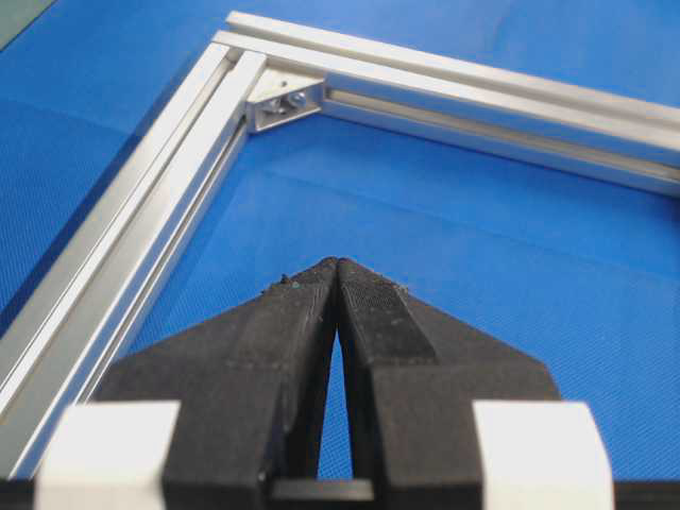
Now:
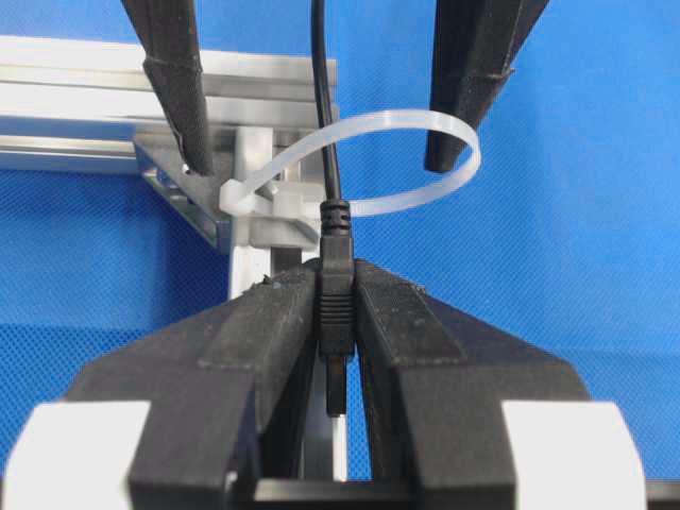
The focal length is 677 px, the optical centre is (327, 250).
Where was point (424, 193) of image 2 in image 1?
out of view
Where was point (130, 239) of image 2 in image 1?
[673, 231]
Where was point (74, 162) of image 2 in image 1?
[639, 177]
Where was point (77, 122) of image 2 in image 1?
[665, 149]
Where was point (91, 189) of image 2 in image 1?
[643, 198]
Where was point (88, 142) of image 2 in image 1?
[654, 166]
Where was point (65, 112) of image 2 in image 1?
[660, 141]
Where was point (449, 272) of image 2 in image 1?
out of view
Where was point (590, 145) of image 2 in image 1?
out of view
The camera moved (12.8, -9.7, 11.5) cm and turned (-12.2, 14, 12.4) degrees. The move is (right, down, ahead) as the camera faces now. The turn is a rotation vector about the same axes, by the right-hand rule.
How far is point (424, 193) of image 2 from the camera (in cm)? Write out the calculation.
Match in image 1: out of view, so can't triangulate
Depth ≈ 17.5 cm
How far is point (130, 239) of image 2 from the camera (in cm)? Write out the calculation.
Match in image 1: (673, 231)
Lens distortion: small
Without the rotation = (673, 231) rotated by (12.2, -14, -12.4) degrees = (467, 38)
Disparity in x = 467 - 130 = 337 px
Pixels from centre = 467 - 327 = 140 px
Depth = (focal length × move right - pixels from centre × move ahead) / disparity = (677 × 12.8 - 140 × 11.5) / 337 = (8665.6 - 1610) / 337 = 7055.6 / 337 = 20.9 cm
